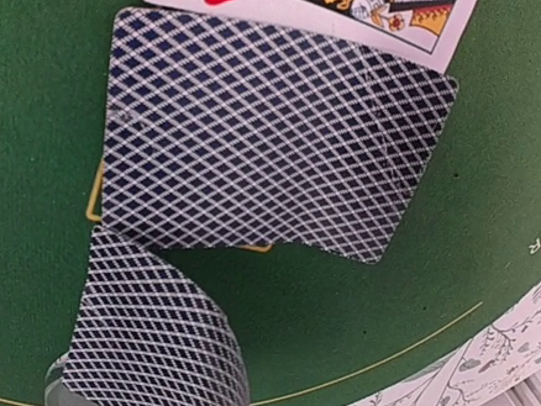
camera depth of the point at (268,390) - 0.178m
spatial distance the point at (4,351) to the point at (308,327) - 0.112m
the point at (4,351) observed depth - 0.114m
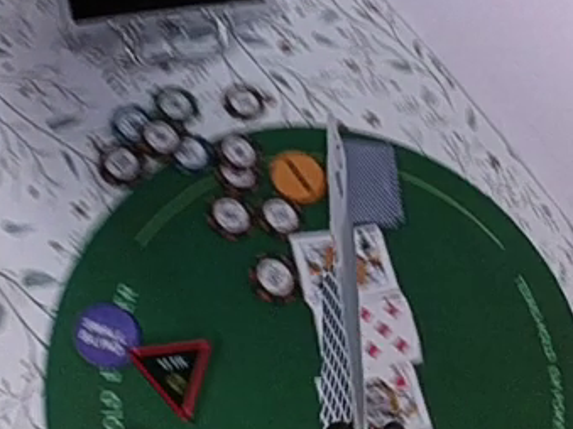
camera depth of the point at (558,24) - 0.498m
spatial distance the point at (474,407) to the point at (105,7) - 0.488m
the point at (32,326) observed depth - 0.388m
